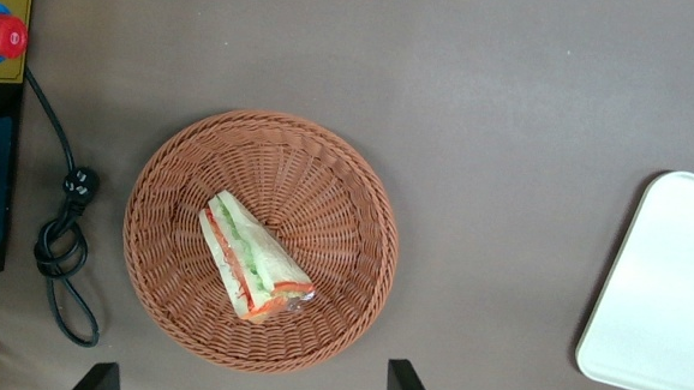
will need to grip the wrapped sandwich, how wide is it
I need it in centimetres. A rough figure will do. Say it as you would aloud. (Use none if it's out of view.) seven centimetres
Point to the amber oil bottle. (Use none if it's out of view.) none
